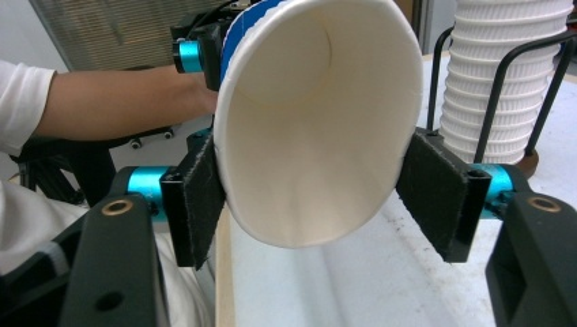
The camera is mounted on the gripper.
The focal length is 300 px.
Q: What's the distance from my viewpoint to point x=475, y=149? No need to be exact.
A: Depth: 27 centimetres.
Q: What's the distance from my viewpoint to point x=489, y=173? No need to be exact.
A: Depth: 7 centimetres.
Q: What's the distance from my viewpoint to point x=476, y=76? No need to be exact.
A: Depth: 24 centimetres.
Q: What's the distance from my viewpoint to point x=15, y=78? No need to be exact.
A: Depth: 32 centimetres.
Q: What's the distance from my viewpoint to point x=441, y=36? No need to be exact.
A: Depth: 27 centimetres.
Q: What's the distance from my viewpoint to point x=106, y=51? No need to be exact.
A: Depth: 186 centimetres.
